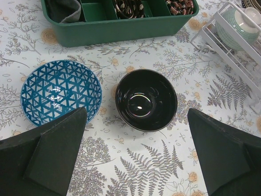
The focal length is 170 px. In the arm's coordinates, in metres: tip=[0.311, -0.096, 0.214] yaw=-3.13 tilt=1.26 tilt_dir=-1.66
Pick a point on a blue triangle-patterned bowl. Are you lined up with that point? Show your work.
Blue triangle-patterned bowl: pixel (60, 91)
Spot straight below the gripper: (107, 136)
Gap right in the picture: about -0.091 m
Gap up in the picture: about 0.074 m
Picture right, in the arm's axes = (cos(yaw), sin(yaw)) = (cos(-3.13), sin(-3.13)) = (-1.000, -0.012)
Picture up, in the arm's axes = (-sin(yaw), cos(yaw)) = (0.012, -1.000)
Move = gap right * picture right + gap up * picture up = -0.091 * (-1.000, -0.012) + 0.074 * (0.012, -1.000) = (0.092, -0.073) m
Goal = tip + move = (0.311, -0.096) + (0.092, -0.073) = (0.403, -0.169) m
Length of the move = sqrt(0.092^2 + (-0.073)^2) = 0.117 m
Lined up (within 0.02 m)? 0.117 >= 0.02, so no
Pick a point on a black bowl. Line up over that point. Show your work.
Black bowl: pixel (146, 99)
Spot straight below the gripper: (107, 136)
Gap right in the picture: about 0.069 m
Gap up in the picture: about 0.074 m
Picture right, in the arm's axes = (cos(yaw), sin(yaw)) = (cos(-3.13), sin(-3.13)) = (-1.000, -0.012)
Picture up, in the arm's axes = (-sin(yaw), cos(yaw)) = (0.012, -1.000)
Move = gap right * picture right + gap up * picture up = 0.069 * (-1.000, -0.012) + 0.074 * (0.012, -1.000) = (-0.068, -0.075) m
Goal = tip + move = (0.311, -0.096) + (-0.068, -0.075) = (0.243, -0.171) m
Length of the move = sqrt((-0.068)^2 + (-0.075)^2) = 0.101 m
Lined up before moving (within 0.02 m)? 0.101 >= 0.02, so no
